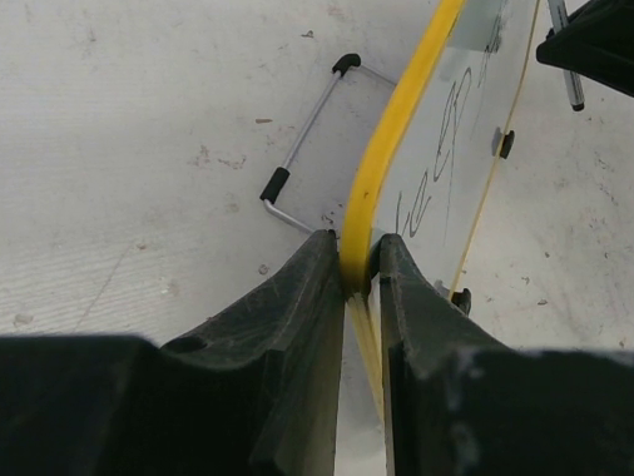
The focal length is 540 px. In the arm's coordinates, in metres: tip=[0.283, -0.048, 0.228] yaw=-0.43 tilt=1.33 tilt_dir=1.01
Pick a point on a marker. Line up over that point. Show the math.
Marker: pixel (559, 6)
Spot straight below the gripper: (358, 243)
Error right in the image ≈ 0.172 m
Error up in the image ≈ 0.205 m
Image right, in the arm's axes = (cos(yaw), sin(yaw)) = (cos(-0.43), sin(-0.43)) = (0.909, -0.417)
Image up, in the arm's axes = (-sin(yaw), cos(yaw)) = (0.417, 0.909)
Move = error right * image right + error up * image up = 0.172 * (0.909, -0.417) + 0.205 * (0.417, 0.909) = (0.242, 0.115) m
Target = tip + move = (0.283, -0.048) + (0.242, 0.115) = (0.525, 0.067) m
Length of the move = sqrt(0.242^2 + 0.115^2) = 0.268 m
Lined up to begin with (within 0.02 m)? 0.268 >= 0.02, so no
